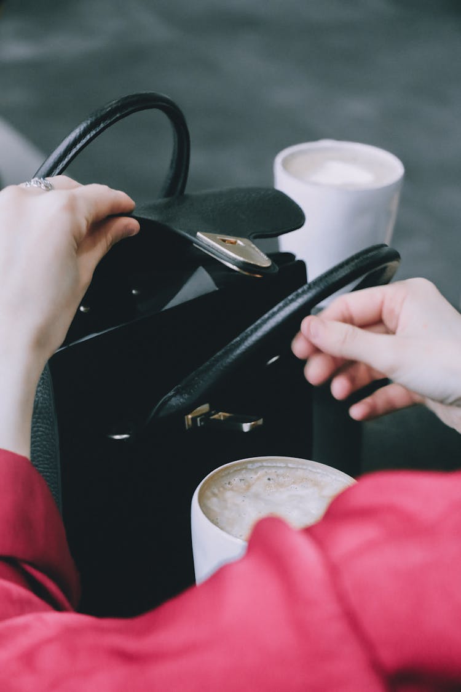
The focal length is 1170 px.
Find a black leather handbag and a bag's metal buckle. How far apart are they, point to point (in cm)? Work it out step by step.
Black leather handbag: pixel (173, 372), depth ≈ 65.1 cm
Bag's metal buckle: pixel (221, 419), depth ≈ 64.9 cm
Gap in the image plane ≈ 3.7 cm
Depth gap = 65.1 - 64.9 = 0.2 cm
Total distance = sqrt(gap in the image plane^2 + depth gap^2) = sqrt(3.7^2 + 0.2^2) = 3.7 cm
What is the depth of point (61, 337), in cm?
59.6
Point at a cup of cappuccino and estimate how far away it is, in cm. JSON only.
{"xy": [256, 502], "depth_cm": 58.3}
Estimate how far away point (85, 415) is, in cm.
62.3
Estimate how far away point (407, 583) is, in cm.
43.2
